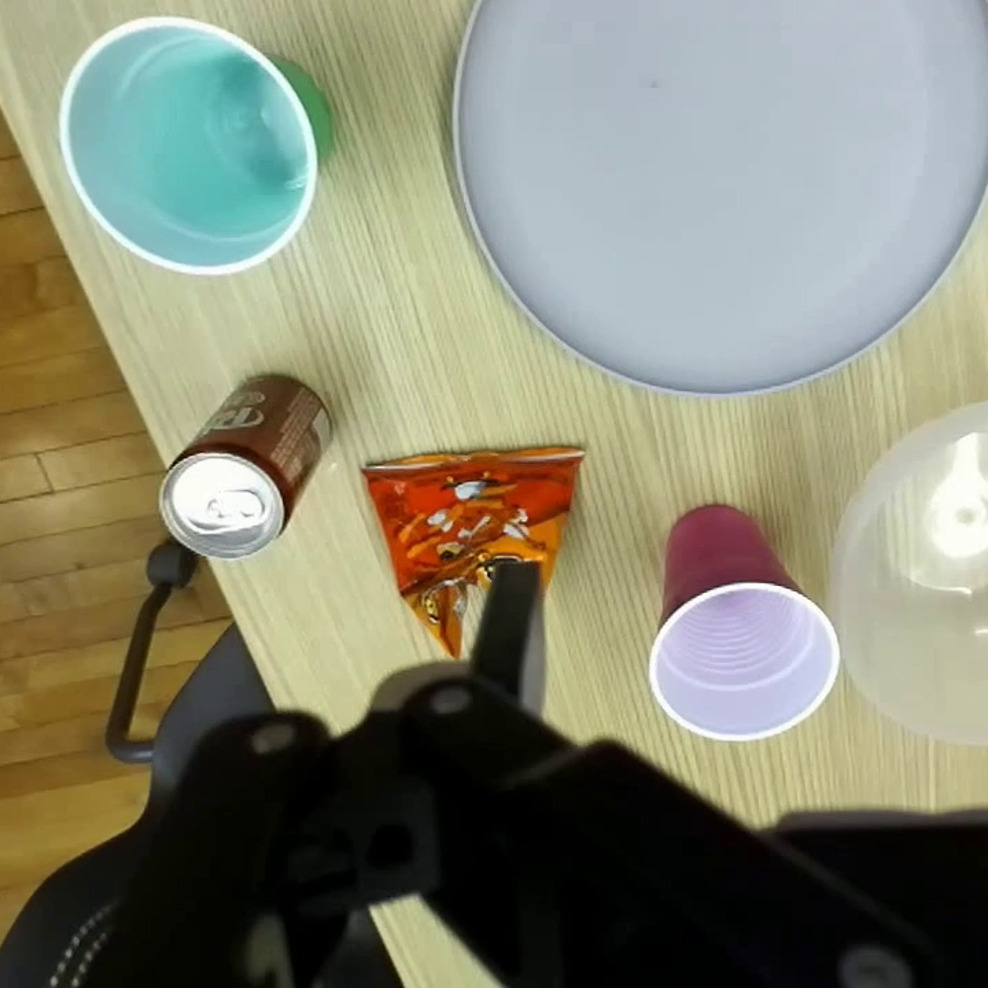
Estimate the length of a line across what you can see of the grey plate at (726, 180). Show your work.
Physical span ≈ 26.0 cm
Edges: (464, 198), (983, 198)
Span in the image = 983 − 464 = 519 px
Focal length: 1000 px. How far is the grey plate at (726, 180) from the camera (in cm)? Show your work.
Depth = focal length × physical span / span in the image = 1000 × 26.0 / 519 = 50.1 cm
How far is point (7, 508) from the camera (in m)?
1.354
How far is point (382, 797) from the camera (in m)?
0.106
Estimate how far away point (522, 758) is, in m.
0.100
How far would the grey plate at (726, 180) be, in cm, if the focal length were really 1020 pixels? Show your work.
Depth = focal length × physical span / span in the image = 1020 × 26.0 / 519 = 51.1 cm
